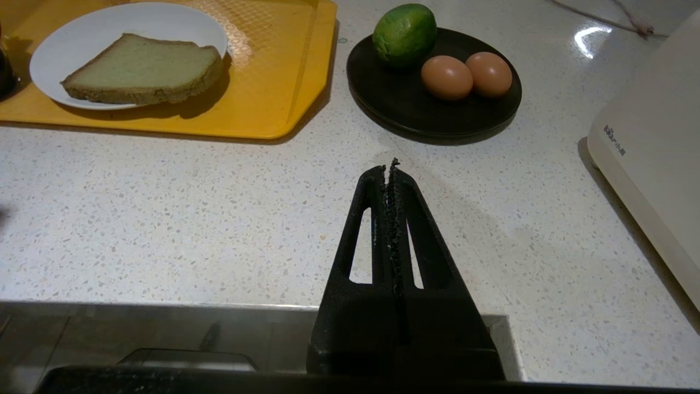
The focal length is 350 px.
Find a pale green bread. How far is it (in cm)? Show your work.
Pixel: (145, 69)
Edge pixels: (83, 65), (220, 75)
Size in pixels = sqrt((220 - 83)**2 + (75 - 65)**2) = 137 px
Actual size ~ 14.2 cm
Depth = focal length * actual size / size in pixels = 350 * 14.2 / 137 = 36.3 cm
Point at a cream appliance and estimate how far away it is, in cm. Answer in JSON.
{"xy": [651, 142], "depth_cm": 28.9}
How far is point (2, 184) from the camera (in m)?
0.31
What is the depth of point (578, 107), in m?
0.42
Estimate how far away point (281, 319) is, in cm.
27.0
